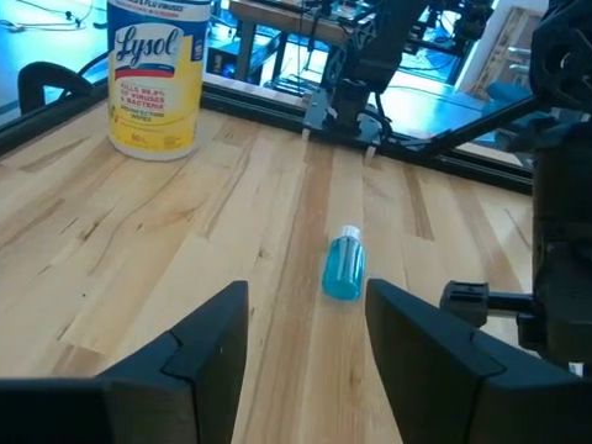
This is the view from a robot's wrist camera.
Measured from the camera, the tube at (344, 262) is 0.373 metres away.
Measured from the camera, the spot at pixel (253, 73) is 2.219 metres away.
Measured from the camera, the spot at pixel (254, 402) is 0.259 metres away.
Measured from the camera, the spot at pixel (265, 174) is 0.514 metres away.
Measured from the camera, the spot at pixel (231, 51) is 2.440 metres away.
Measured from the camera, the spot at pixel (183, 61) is 0.422 metres away.
